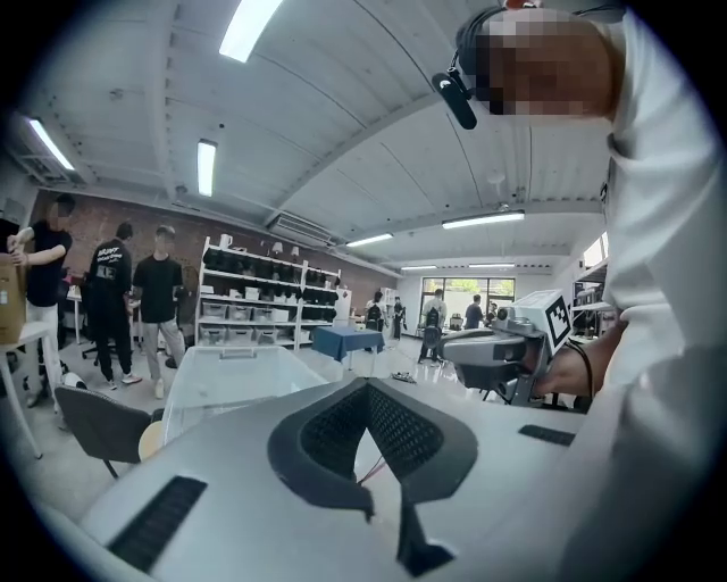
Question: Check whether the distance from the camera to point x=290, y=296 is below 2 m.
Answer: nope

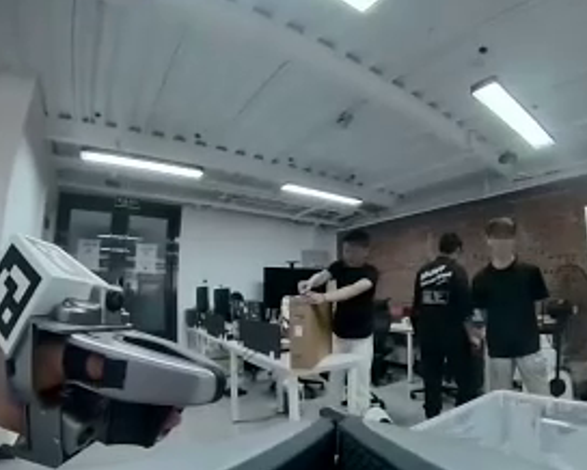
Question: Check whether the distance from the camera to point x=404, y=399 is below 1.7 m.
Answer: nope

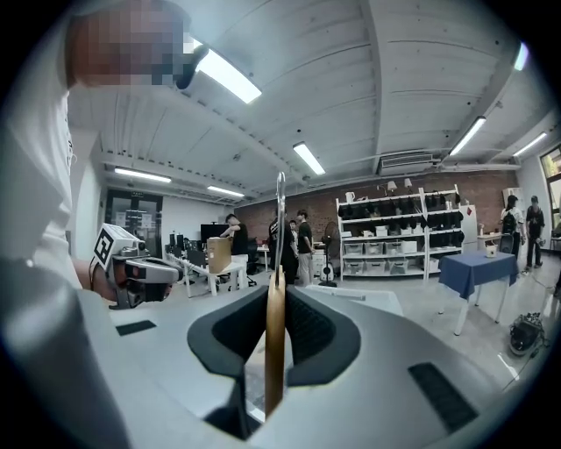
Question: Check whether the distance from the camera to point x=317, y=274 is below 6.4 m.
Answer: yep

